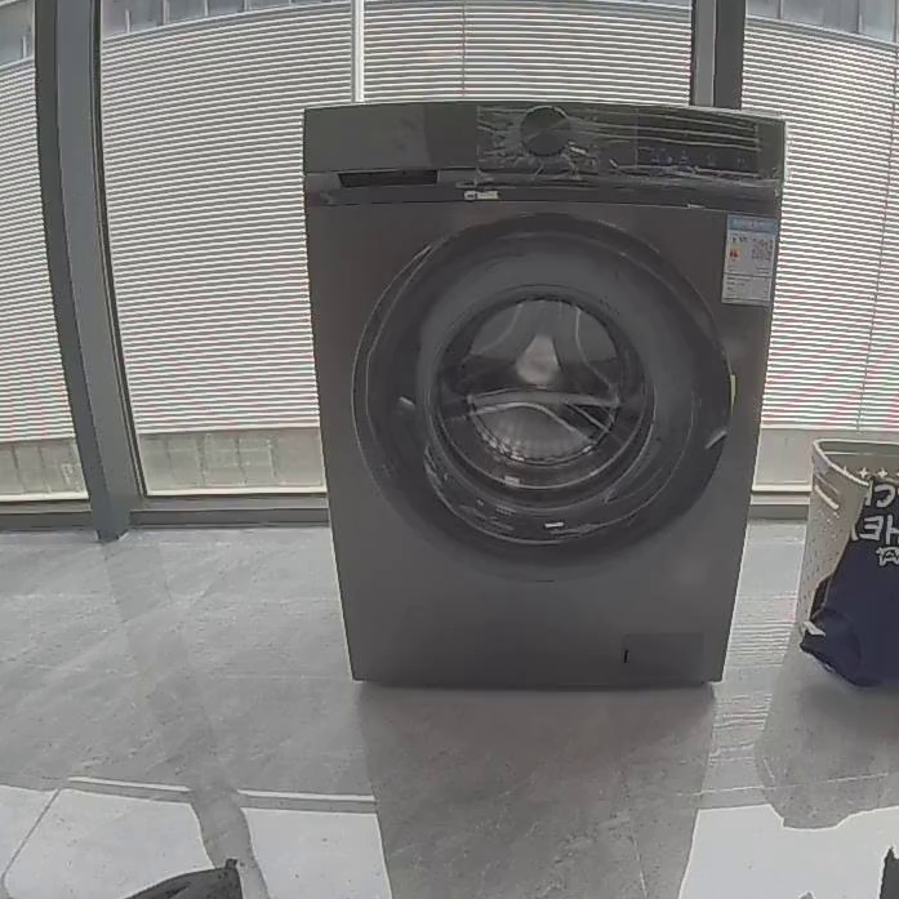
Measured across, the washing machine comes to 584mm.
A straight line from the navy garment at (869, 618) to the washing machine at (534, 288) would be 688mm long.
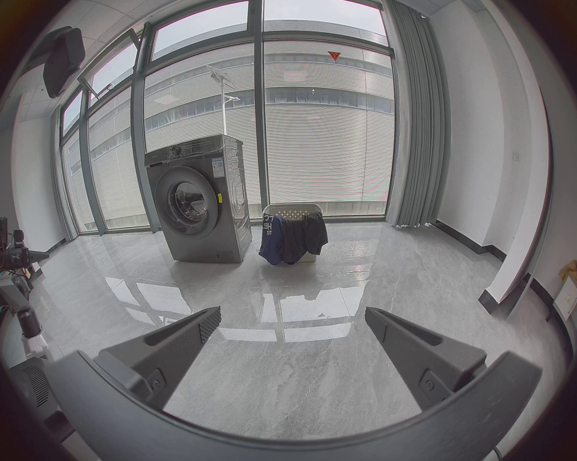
A straight line from the navy garment at (273, 224) to the washing machine at (195, 178) would be 539mm long.
